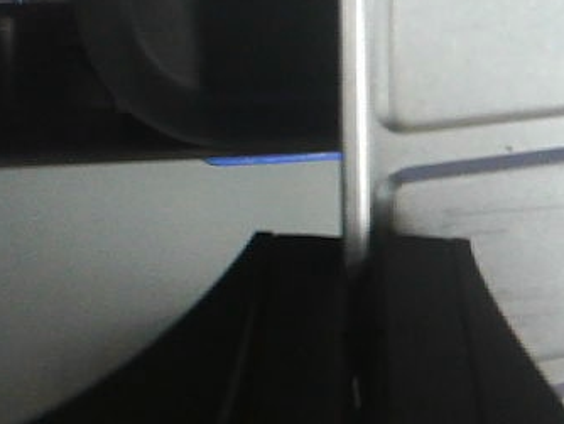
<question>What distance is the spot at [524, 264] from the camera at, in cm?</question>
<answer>Somewhere near 14.0 centimetres.</answer>
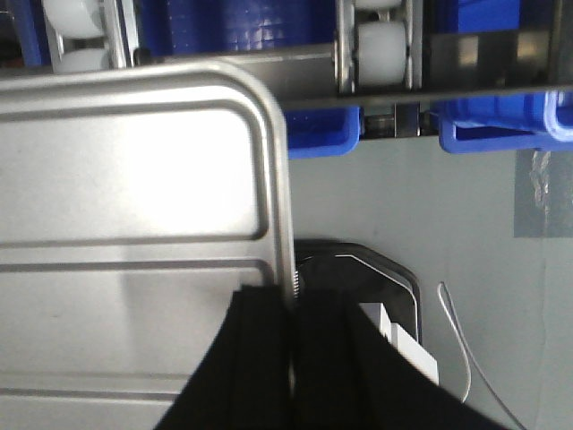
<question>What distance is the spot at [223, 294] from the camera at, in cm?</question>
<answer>Somewhere near 14.2 centimetres.</answer>
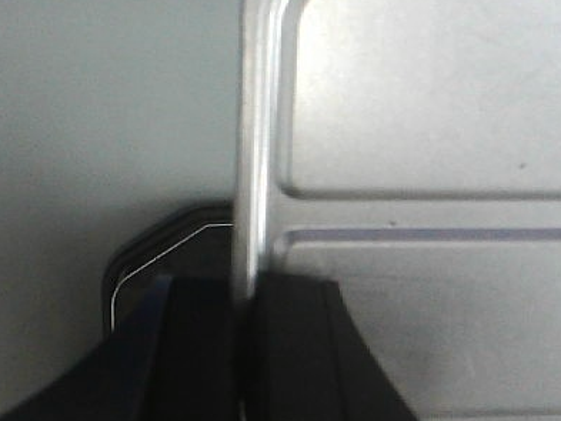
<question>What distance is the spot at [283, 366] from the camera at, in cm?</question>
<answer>Somewhere near 8.8 centimetres.</answer>
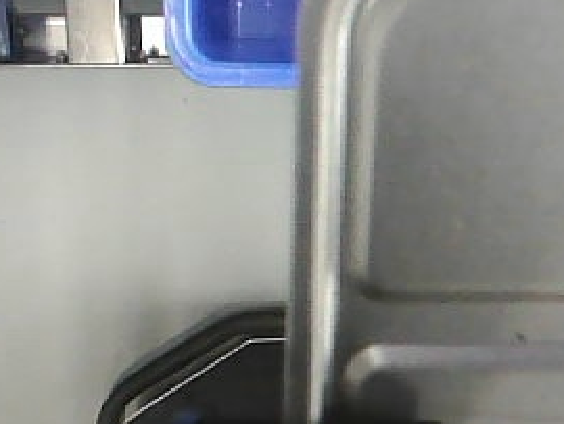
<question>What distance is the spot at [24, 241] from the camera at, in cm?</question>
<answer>Somewhere near 95.5 centimetres.</answer>
